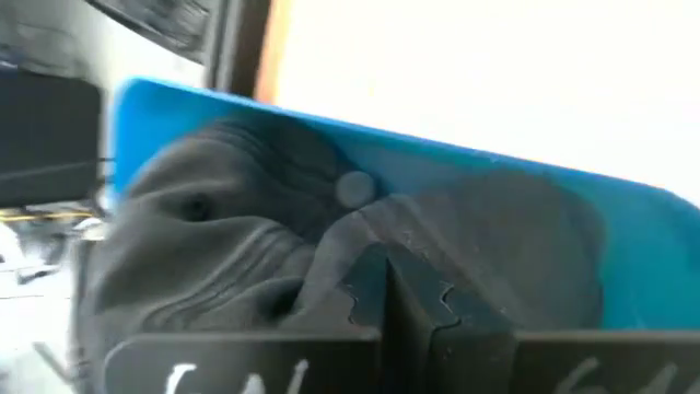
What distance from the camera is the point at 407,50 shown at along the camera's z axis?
0.470 ft

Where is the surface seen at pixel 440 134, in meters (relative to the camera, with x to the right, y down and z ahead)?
(0.035, -0.026, 0.141)

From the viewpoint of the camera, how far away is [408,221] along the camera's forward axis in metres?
0.122

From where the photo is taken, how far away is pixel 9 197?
155.4cm

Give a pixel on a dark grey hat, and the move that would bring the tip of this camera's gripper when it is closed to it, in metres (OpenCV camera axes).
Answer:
(242, 241), offset (-0.046, -0.006, 0.005)

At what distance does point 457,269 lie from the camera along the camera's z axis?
11.6 centimetres

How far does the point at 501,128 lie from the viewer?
13.0cm

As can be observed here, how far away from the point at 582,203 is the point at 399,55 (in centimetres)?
8.8

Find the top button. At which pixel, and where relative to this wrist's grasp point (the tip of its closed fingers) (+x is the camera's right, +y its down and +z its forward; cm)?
[356, 188], offset (-0.9, -2.4, 3.3)

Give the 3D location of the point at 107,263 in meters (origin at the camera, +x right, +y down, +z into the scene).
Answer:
(-0.073, 0.019, 0.105)

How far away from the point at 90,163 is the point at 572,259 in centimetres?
221.2

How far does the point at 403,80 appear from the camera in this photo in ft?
0.477

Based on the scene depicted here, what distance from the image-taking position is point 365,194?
0.142 m

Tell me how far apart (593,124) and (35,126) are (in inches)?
85.76

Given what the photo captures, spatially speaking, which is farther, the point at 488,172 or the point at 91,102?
the point at 91,102

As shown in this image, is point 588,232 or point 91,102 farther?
point 91,102

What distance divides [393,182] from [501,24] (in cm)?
6.9

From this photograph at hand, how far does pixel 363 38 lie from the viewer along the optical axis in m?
0.152

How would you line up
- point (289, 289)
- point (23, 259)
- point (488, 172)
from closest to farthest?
point (289, 289), point (488, 172), point (23, 259)
